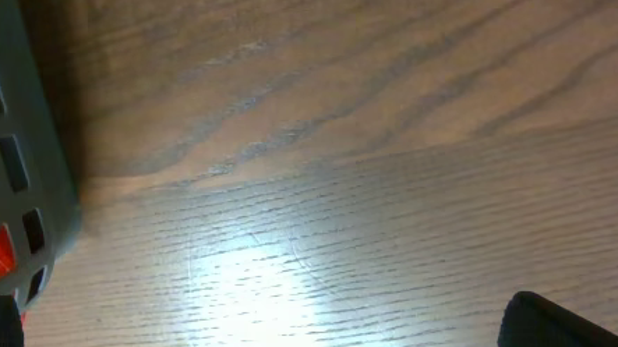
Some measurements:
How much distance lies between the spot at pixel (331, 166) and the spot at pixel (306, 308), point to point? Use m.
about 0.080 m
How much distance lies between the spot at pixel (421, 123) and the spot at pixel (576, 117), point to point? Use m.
about 0.064 m
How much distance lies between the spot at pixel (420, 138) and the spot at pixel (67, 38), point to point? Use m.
about 0.187 m
